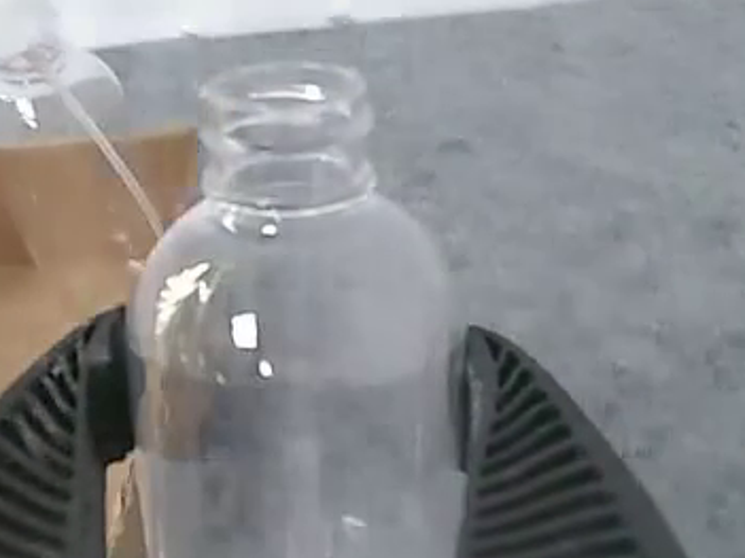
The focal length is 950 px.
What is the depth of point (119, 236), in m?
0.34
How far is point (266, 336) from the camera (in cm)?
12.1
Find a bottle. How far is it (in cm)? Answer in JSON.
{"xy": [296, 342], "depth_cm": 12.1}
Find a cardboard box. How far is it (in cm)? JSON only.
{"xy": [37, 221], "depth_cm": 33.6}
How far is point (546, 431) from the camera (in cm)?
10.3
